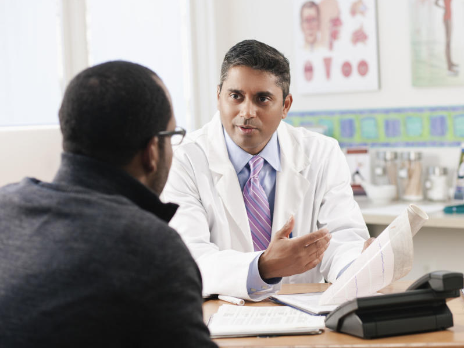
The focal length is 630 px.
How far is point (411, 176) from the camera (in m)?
3.498
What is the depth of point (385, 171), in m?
3.619
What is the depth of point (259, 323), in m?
1.393
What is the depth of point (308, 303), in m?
1.570
